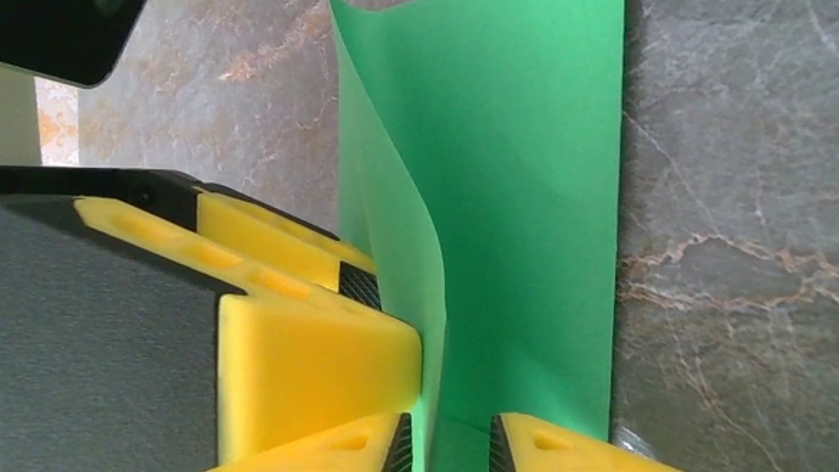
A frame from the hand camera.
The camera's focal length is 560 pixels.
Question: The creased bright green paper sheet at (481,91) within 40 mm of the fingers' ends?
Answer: No

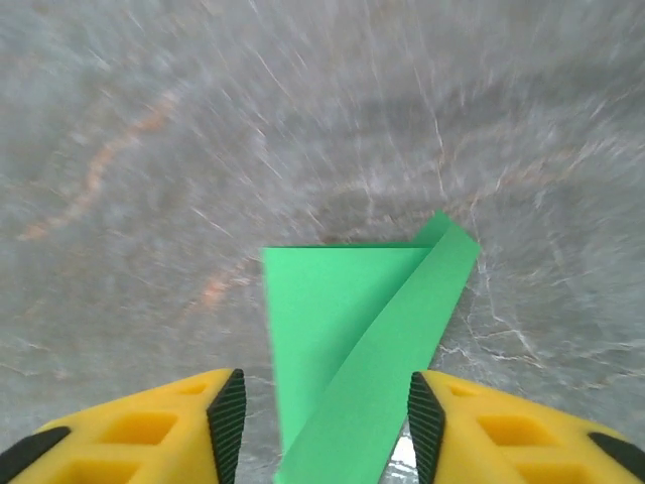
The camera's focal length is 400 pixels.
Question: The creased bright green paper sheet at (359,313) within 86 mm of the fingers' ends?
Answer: Yes

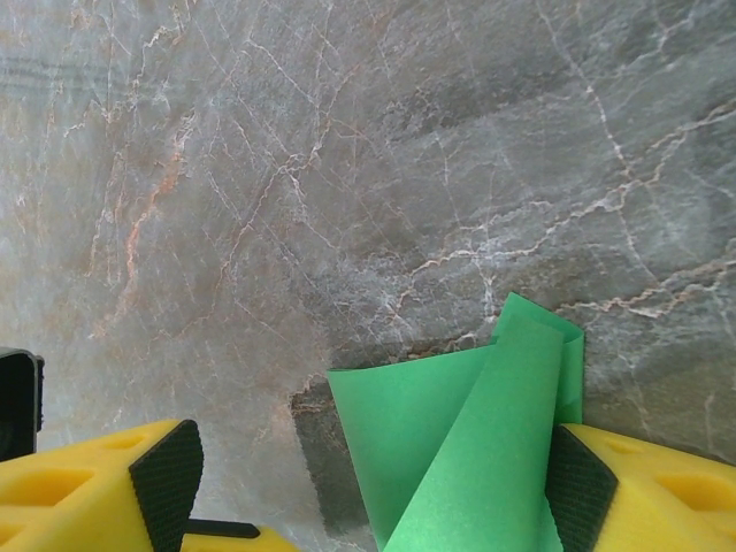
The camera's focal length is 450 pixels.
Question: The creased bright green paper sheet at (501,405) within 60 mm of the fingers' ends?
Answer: Yes

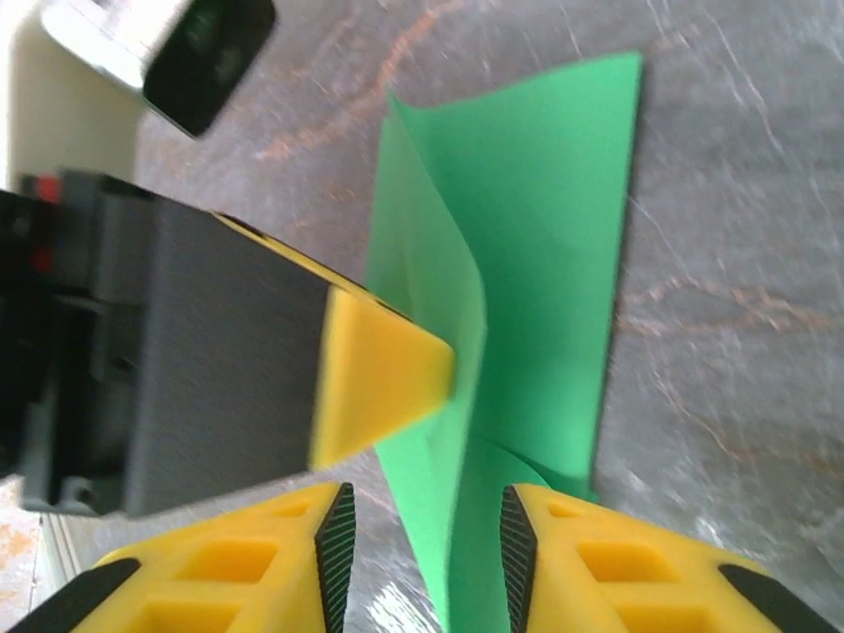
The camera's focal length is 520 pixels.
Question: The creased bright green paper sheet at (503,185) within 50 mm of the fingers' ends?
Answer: No

